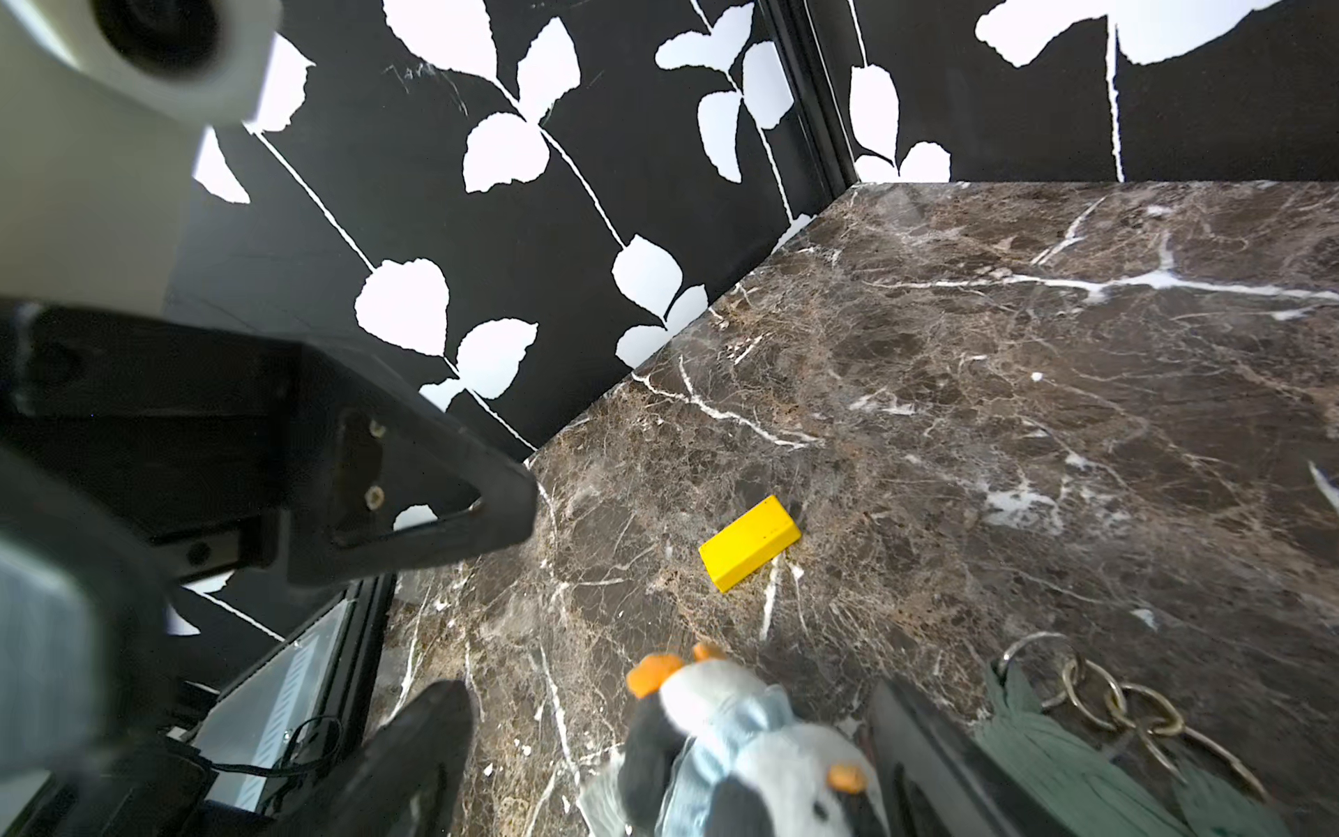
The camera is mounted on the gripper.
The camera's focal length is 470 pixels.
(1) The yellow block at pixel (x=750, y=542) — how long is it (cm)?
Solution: 5.8 centimeters
